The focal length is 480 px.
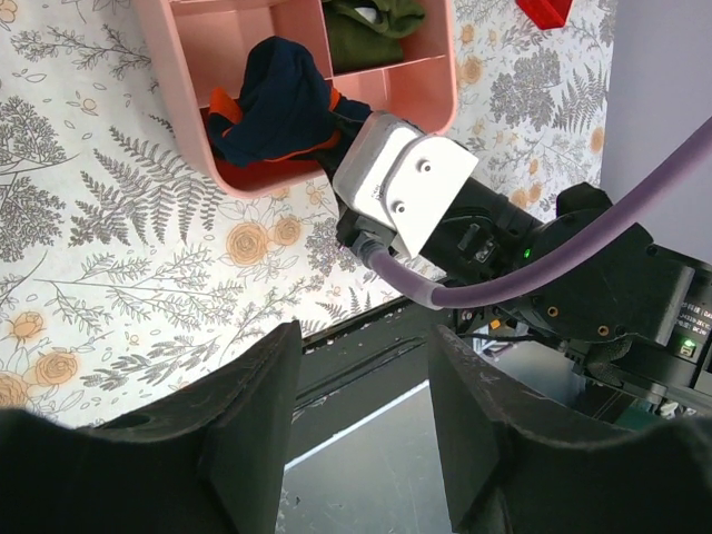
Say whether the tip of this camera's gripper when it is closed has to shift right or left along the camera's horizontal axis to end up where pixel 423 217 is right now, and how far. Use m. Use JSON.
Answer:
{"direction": "right", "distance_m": 0.027}

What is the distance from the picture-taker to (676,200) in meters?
0.740

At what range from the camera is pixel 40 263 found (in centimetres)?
33.8

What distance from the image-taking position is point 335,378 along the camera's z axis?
0.536 m

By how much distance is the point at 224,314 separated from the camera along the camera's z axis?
1.422ft

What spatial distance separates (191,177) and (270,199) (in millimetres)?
73

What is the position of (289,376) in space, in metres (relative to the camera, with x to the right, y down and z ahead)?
(-0.018, 0.029, 0.128)

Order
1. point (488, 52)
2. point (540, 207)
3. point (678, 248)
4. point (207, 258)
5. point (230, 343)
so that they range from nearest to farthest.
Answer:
1. point (207, 258)
2. point (230, 343)
3. point (488, 52)
4. point (540, 207)
5. point (678, 248)

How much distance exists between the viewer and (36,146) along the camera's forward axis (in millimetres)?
321

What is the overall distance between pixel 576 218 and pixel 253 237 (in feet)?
0.983

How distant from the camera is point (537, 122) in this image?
2.129 ft

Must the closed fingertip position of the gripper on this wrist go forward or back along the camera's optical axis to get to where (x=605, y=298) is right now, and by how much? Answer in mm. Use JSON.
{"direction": "forward", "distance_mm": 48}

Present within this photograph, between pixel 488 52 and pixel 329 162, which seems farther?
pixel 488 52

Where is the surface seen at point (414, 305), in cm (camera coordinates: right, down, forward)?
(7.2, 4.7, 58.6)

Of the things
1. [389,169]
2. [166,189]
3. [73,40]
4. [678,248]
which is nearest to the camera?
[389,169]

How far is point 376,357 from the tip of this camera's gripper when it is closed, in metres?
0.428

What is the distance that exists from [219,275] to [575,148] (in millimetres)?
581

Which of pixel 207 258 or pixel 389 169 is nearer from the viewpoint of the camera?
pixel 389 169

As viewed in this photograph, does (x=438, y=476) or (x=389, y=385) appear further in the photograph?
(x=438, y=476)

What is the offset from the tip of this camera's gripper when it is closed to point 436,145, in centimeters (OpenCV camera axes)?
(3.1, -7.0, 4.7)

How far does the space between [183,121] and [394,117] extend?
0.188 meters

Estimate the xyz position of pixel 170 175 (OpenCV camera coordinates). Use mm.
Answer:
(-144, -72, 377)

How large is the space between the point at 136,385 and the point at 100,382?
0.028 meters

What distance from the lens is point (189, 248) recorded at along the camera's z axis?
40.0cm

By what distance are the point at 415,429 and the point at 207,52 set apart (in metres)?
0.512

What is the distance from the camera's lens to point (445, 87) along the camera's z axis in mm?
426

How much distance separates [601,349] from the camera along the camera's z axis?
25.6 cm
